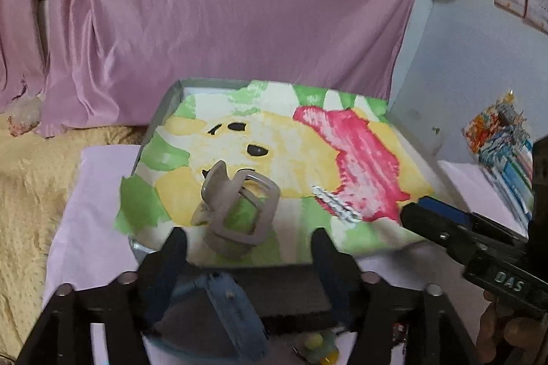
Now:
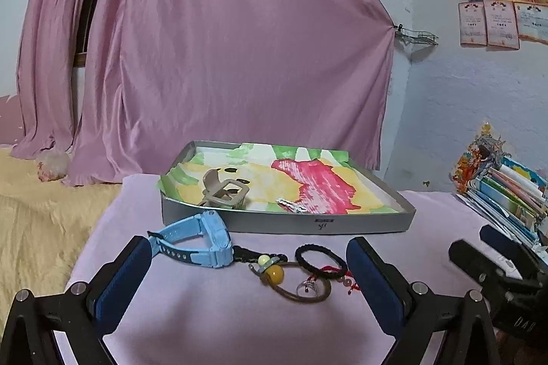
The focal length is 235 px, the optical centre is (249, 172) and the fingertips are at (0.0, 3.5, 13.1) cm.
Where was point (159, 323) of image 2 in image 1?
out of view
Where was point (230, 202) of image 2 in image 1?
[253, 237]
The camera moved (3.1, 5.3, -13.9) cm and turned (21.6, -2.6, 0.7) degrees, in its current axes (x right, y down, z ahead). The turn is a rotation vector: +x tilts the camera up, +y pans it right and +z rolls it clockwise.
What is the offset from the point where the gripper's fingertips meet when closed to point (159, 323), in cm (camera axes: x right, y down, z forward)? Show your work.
Same point in image 1: out of view, so can't triangulate
Depth by eye: about 13.6 cm
Right of the camera: about -6.6 cm
Down from the camera: about 11.1 cm
Offset = (right, down, depth) - fingertips = (-6.6, 11.1, 13.6) - (0.0, 3.5, 13.1) = (-6.6, 7.6, 0.5) cm
Would the fingertips close on that exact spot? no
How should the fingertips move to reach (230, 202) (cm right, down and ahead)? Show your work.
Same point in image 1: (253, 237)
Lens distortion: small
Without the rotation = (253, 237) rotated by (-21.6, 2.6, -0.7) degrees = (267, 350)
Shift in y = 350 - 202 = 148 px
Pixels from centre = 350 - 172 = 178 px
Depth = (focal length * move down - pixels from centre * move ahead) / shift = (235 * 5.3 - 178 * (-13.9)) / 148 = (1245.5 - (-2474.2)) / 148 = 3719.7 / 148 = 25.1 cm
Right of the camera = (x - centre x) * depth / focal length = (230 - 249) * 25.1 / 235 = -2.0 cm
Down from the camera = (y - centre y) * depth / focal length = (202 - 172) * 25.1 / 235 = 3.2 cm
Offset = (right, down, depth) - fingertips = (-2.0, 3.2, 25.1) - (0.0, 3.5, 13.1) = (-2.0, -0.3, 12.0) cm
Would the fingertips close on that exact spot? no
